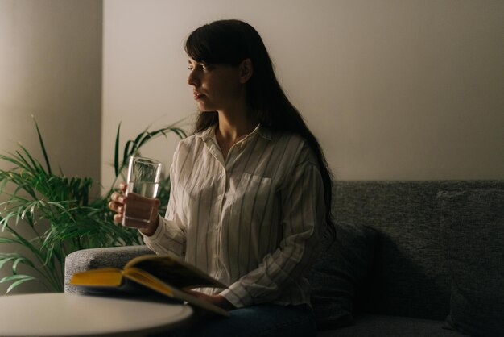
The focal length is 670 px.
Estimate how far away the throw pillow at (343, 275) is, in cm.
203.9
